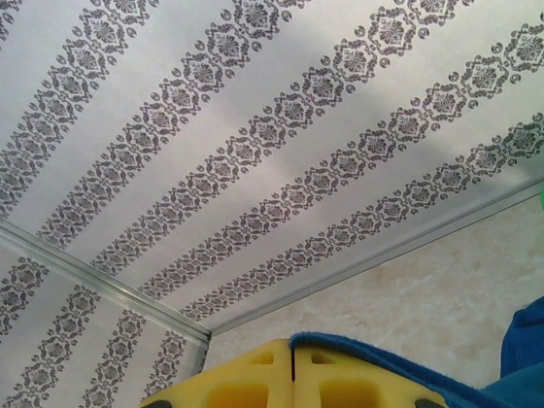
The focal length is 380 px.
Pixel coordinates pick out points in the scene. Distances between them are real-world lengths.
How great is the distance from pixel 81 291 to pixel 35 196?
26.8 centimetres

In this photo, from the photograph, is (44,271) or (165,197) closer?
(165,197)

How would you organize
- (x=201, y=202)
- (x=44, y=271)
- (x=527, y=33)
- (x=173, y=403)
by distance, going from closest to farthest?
(x=173, y=403), (x=527, y=33), (x=201, y=202), (x=44, y=271)

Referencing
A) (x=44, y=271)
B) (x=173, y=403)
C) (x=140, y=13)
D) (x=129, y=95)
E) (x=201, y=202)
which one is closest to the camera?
(x=173, y=403)

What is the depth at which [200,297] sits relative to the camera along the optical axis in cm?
100.3

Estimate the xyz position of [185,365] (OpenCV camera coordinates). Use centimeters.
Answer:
(-23.9, 44.6, 104.6)

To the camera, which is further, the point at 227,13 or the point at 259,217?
the point at 259,217

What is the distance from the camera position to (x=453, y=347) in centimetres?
53.4

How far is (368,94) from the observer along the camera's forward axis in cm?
56.0

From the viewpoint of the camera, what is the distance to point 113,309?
0.982 meters

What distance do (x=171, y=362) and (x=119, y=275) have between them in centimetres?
27.5

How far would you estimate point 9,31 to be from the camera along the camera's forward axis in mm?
577

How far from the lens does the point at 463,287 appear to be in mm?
578

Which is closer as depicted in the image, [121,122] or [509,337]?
[509,337]

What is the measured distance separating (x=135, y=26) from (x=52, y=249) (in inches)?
24.36

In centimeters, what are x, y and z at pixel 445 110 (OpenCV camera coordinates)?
(25.7, -13.9, 55.7)

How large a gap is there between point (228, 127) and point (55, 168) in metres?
0.369

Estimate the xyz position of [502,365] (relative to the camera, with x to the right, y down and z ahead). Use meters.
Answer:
(0.297, 0.208, 0.469)

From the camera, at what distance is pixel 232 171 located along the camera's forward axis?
2.294 feet

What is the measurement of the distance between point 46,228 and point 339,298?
0.674 m

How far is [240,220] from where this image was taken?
78.3 centimetres

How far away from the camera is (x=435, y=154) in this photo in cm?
61.1

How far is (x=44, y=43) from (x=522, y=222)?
770 millimetres
